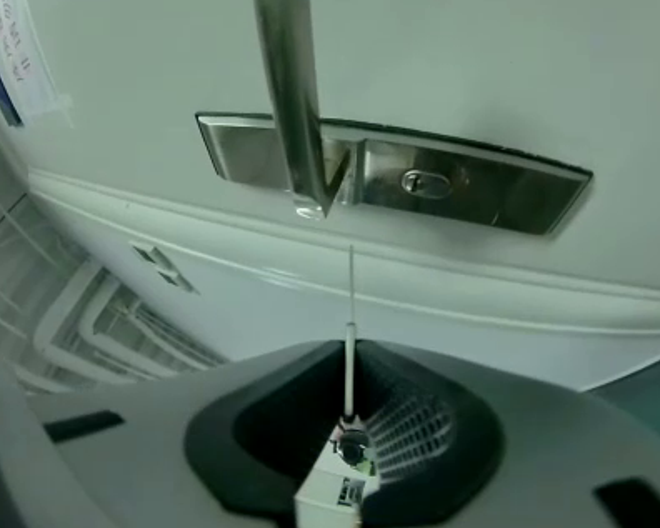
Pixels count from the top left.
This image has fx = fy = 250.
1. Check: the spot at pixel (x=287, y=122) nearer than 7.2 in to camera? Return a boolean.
true
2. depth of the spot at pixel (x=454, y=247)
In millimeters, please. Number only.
230
